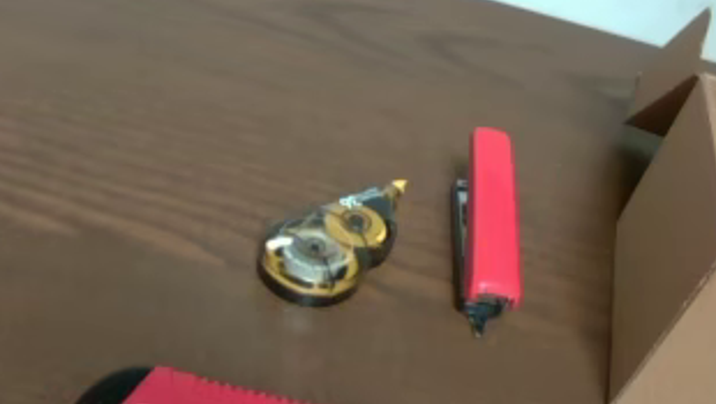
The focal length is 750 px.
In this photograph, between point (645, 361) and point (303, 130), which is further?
point (303, 130)

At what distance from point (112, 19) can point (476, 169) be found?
0.241 meters

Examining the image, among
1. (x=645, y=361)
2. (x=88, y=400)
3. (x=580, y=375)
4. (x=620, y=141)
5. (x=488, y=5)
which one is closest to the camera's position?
(x=88, y=400)

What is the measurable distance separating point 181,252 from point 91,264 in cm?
3.6

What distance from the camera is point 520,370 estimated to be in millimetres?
314

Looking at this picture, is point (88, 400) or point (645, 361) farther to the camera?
point (645, 361)

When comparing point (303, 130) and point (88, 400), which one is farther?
point (303, 130)

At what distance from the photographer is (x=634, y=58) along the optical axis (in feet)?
1.913

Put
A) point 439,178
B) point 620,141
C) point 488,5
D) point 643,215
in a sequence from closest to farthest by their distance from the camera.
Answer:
point 643,215 → point 439,178 → point 620,141 → point 488,5

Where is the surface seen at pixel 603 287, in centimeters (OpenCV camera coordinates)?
(12.4, 4.3, 36.6)

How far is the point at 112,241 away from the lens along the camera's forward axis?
0.321 m

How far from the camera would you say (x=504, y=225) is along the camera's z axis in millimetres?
330

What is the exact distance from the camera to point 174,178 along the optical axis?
359 millimetres

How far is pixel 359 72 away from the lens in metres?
0.468

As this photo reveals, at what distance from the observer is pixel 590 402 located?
0.309 m

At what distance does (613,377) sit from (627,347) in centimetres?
1.5

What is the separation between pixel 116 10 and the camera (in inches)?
18.07

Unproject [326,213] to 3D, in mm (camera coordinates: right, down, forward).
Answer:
(-13, 5, 343)

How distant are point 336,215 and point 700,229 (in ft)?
0.509

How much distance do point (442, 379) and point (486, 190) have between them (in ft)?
0.297

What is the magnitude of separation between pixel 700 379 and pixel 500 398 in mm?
79

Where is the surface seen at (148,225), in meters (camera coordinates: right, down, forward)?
(-0.090, 0.010, 0.333)

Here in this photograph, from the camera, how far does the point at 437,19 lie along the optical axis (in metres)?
0.550
